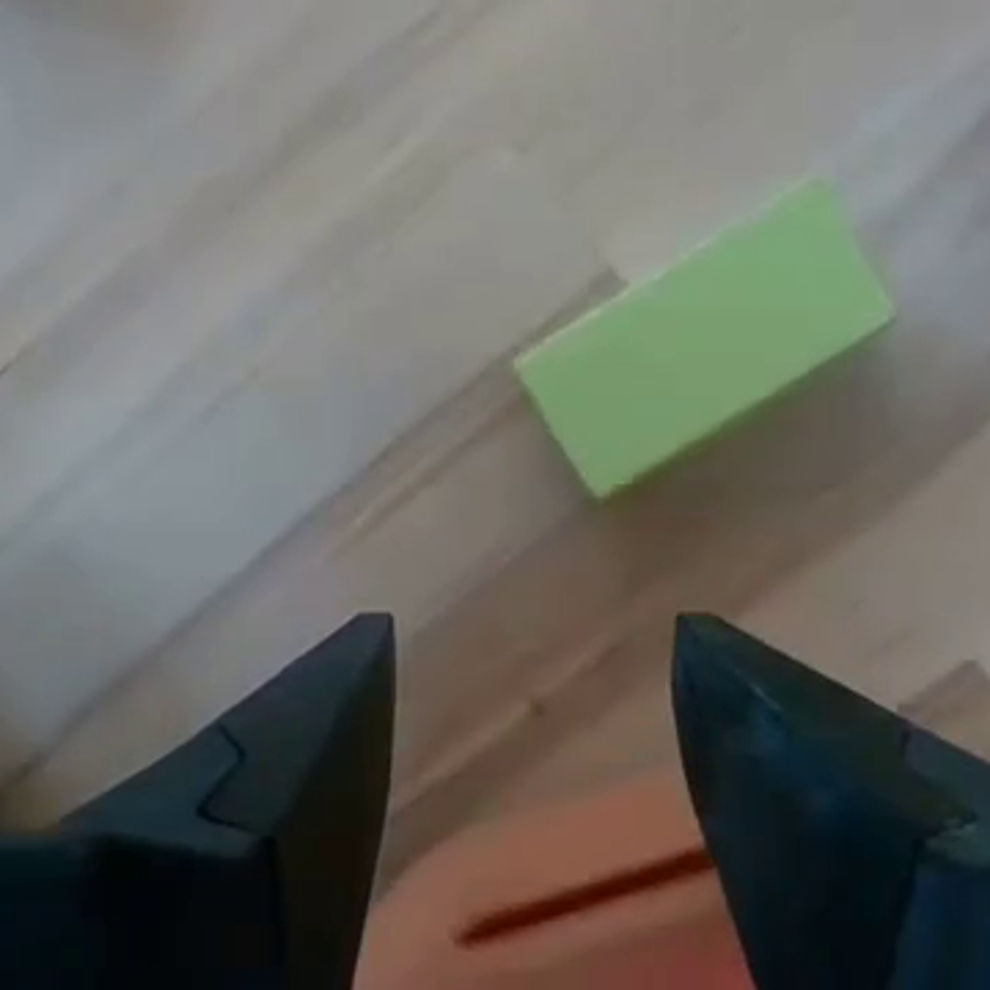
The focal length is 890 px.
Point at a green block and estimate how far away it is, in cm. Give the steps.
Pixel: (705, 336)
Edges: (552, 426), (855, 236)
Size in pixels = sqrt((855 - 552)^2 + (426 - 236)^2) = 358 px
Real size ≈ 6.0 cm
Depth = focal length * real size / size in pixels = 890 * 6.0 / 358 = 14.9 cm
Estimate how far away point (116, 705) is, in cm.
18.6
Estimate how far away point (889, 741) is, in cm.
7.3
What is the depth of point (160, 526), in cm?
18.2
